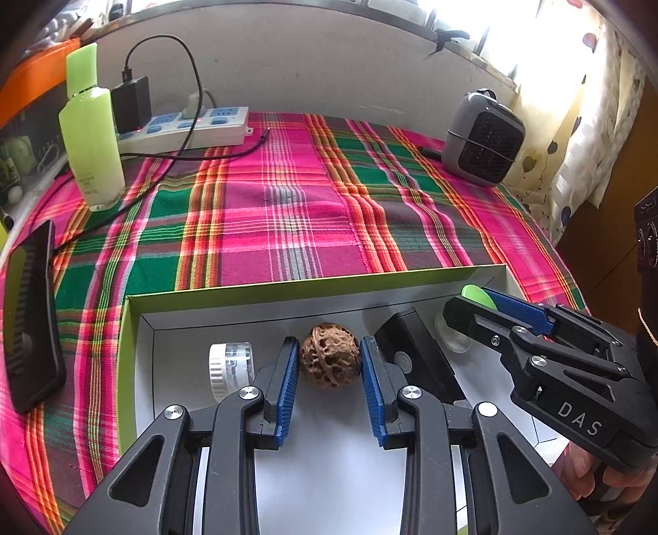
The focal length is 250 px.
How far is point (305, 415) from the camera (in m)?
0.111
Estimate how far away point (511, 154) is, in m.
0.262
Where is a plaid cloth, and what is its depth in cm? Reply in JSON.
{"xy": [332, 197], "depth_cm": 21.0}
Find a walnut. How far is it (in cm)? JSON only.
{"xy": [330, 359], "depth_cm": 10.6}
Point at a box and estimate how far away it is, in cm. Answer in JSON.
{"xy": [330, 461], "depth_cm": 9.9}
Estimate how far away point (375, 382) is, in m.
0.085
